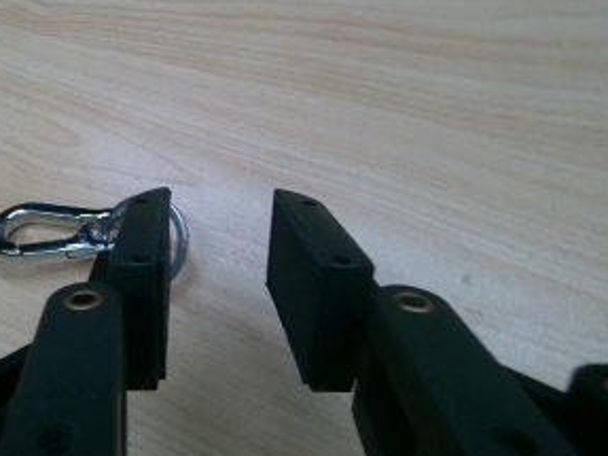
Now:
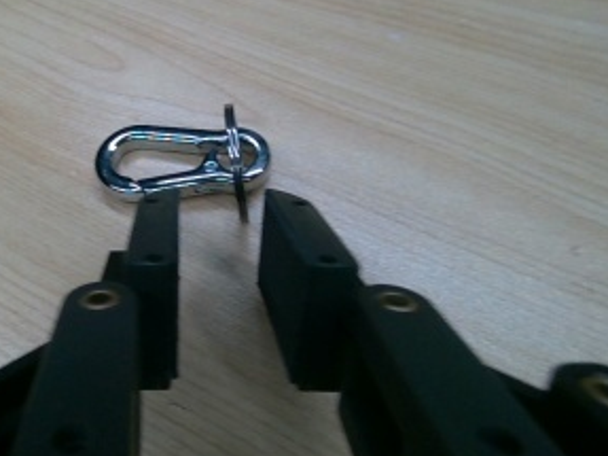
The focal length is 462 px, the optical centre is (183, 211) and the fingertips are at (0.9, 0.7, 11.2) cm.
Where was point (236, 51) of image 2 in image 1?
[175, 122]
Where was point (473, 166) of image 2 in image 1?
[379, 210]
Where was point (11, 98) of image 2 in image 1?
out of view
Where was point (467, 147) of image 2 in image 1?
[374, 194]
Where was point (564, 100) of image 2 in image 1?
[455, 148]
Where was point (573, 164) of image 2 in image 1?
[463, 204]
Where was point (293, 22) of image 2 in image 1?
[224, 93]
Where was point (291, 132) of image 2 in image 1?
[222, 190]
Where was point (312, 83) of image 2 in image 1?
[240, 146]
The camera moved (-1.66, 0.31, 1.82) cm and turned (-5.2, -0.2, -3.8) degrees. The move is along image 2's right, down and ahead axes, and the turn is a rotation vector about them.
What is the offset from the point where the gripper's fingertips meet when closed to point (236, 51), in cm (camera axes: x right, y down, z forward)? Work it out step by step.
In image 1: (175, 122)
Lens distortion: small
Without the rotation = (175, 122) rotated by (5.2, 0.2, 3.8) degrees = (184, 77)
Shift in x = 184 − 236 = -52 px
Pixels from centre = 184 − 183 = 1 px
Depth = (focal length × move right − pixels from centre × move ahead) / shift = (462 × (-1.66) − 1 × 1.82) / (-52) = (-766.92 − 1.82) / (-52) = -768.74 / (-52) = 14.8 cm
Right of the camera = (x − centre x) × depth / focal length = (236 − 183) × 14.8 / 462 = 1.7 cm
Down from the camera = (y − centre y) × depth / focal length = (51 − 211) × 14.8 / 462 = -5.1 cm
From the fingertips = (right, down, depth) − fingertips = (1.7, -5.1, 14.8) − (0.9, 0.7, 11.2) = (0.8, -5.8, 3.6) cm
Is that point where the fingertips would close? no
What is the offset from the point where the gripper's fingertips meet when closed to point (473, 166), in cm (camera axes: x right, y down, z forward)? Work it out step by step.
In image 1: (379, 210)
Lens distortion: small
Without the rotation = (379, 210) rotated by (5.2, 0.2, 3.8) degrees = (383, 181)
Shift in x = 383 − 473 = -90 px
Pixels from centre = 383 − 183 = 200 px
Depth = (focal length × move right − pixels from centre × move ahead) / shift = (462 × (-1.66) − 200 × 1.82) / (-90) = (-766.92 − 364) / (-90) = -1130.92 / (-90) = 12.6 cm
Right of the camera = (x − centre x) × depth / focal length = (473 − 183) × 12.6 / 462 = 7.9 cm
Down from the camera = (y − centre y) × depth / focal length = (166 − 211) × 12.6 / 462 = -1.2 cm
From the fingertips = (right, down, depth) − fingertips = (7.9, -1.2, 12.6) − (0.9, 0.7, 11.2) = (7.0, -1.9, 1.4) cm
Is that point where the fingertips would close? no
